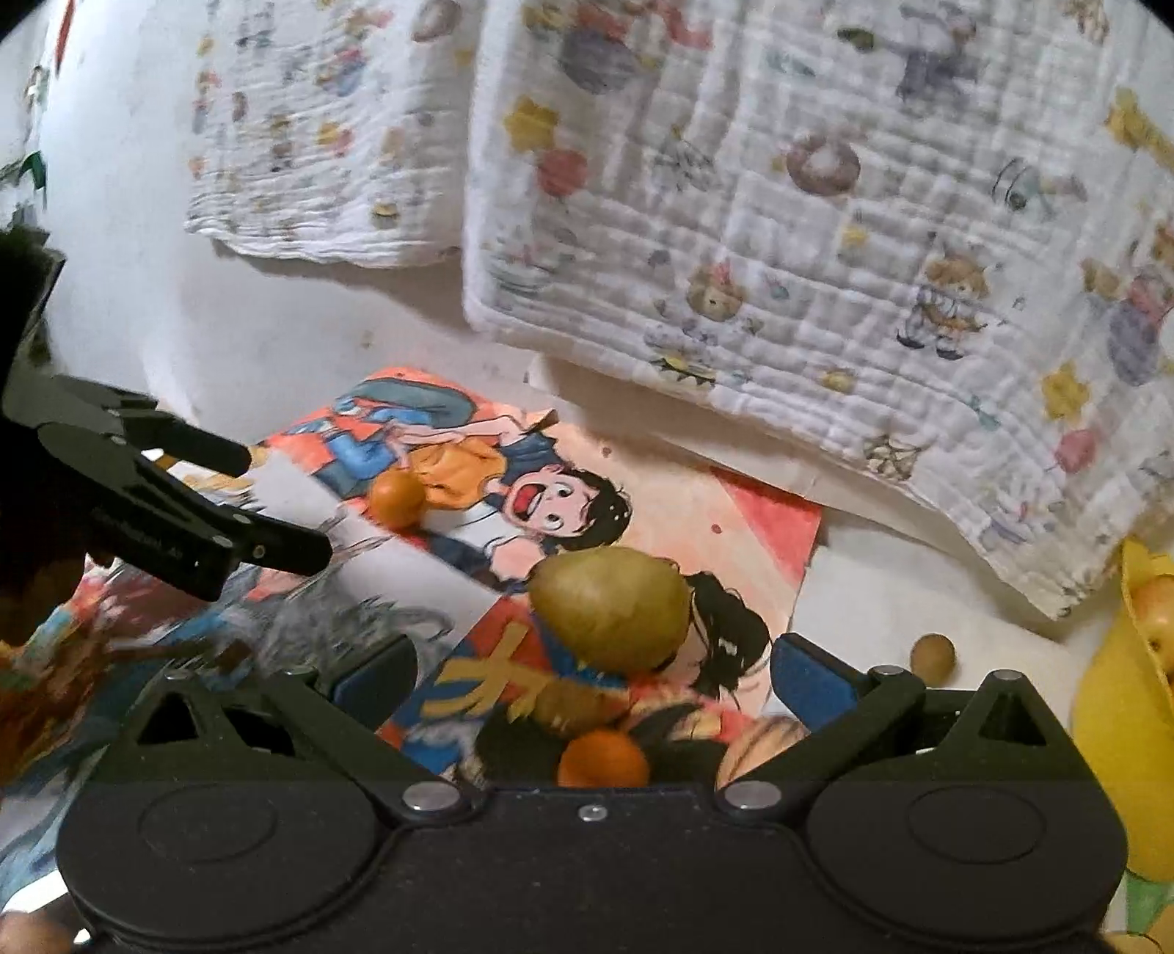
**Question:** If the picture were flipped upside down, would the small brown fruit at pixel column 932, row 654 be above the orange at pixel column 397, row 497?
**Answer:** yes

**Question:** Cropping slivers off the image's upper edge, which object is lost sooner, the small brown fruit at pixel column 932, row 654 or the orange at pixel column 397, row 497?
**Answer:** the orange

**Question:** Scanning the image like a line of Arabic text, which would you come to first, the pear or the small brown fruit at pixel column 932, row 654?
**Answer:** the small brown fruit

**Question:** Is it wrong to say the small brown fruit at pixel column 932, row 654 isn't to the left of the pear?
**Answer:** no

